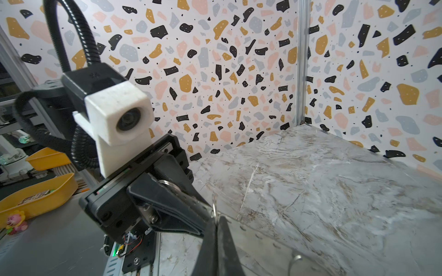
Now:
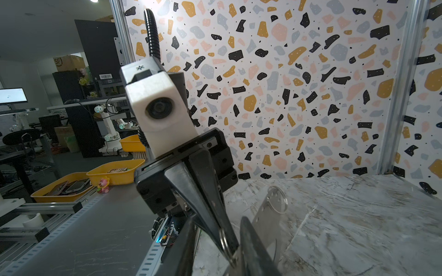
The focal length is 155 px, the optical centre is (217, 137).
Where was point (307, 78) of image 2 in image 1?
[234, 52]
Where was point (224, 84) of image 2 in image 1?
[152, 66]
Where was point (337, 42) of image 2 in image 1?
[253, 15]
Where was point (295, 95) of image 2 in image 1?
[226, 70]
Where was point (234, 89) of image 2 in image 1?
[166, 70]
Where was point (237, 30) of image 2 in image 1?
[154, 1]
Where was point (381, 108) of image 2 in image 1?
[291, 72]
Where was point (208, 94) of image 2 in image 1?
[136, 80]
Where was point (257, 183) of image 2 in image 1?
[208, 160]
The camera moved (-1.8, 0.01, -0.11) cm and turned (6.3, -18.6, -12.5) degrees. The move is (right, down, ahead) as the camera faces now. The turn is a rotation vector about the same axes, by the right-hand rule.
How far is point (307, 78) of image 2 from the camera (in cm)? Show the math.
In image 1: (234, 52)
Lens distortion: small, but non-square pixels can throw off triangulation
Depth by eye ≈ 61.2 cm
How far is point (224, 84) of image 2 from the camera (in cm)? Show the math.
In image 1: (152, 66)
Lens distortion: small, but non-square pixels can throw off triangulation
Depth by eye ≈ 65.5 cm
